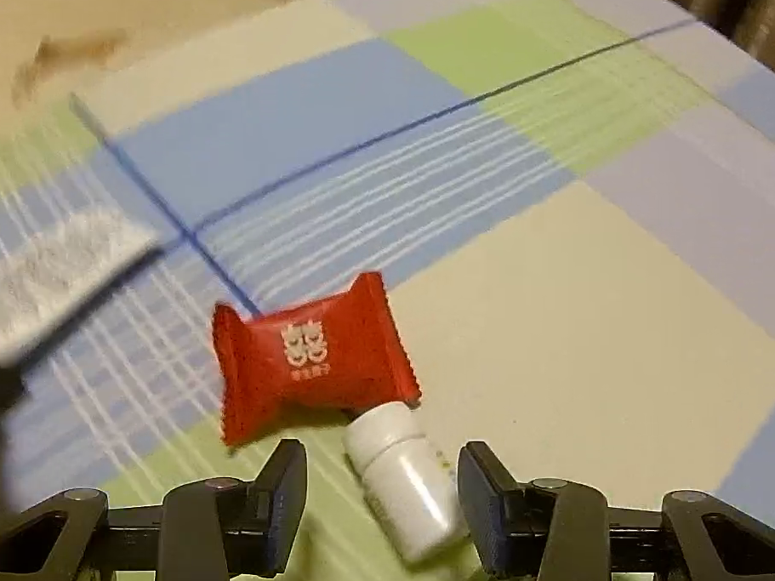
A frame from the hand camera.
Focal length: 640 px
- Looking through the back of a transparency of this image, is the tube on the left or right of the white bottle at x=404, y=481?
A: right B: left
- A
- If the red sachet at x=310, y=362 were nudged slightly to the right from the camera's view, would the red sachet at x=310, y=362 and the tube end up closer together or further apart?
A: closer together B: further apart
- B
